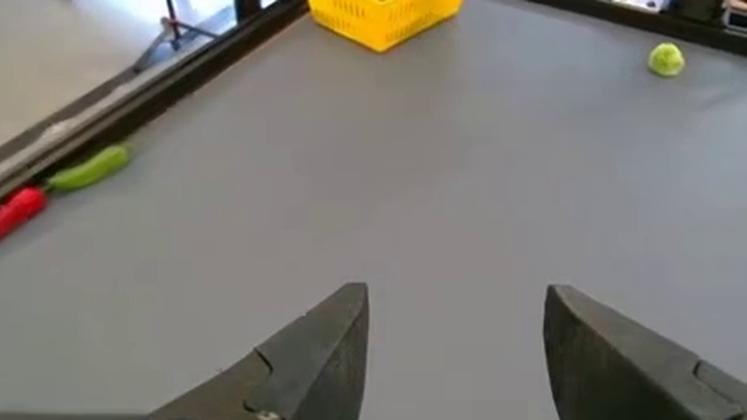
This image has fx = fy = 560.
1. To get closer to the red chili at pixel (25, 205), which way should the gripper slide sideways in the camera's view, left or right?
Left.
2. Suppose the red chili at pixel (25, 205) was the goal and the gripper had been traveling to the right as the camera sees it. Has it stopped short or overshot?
Overshot.
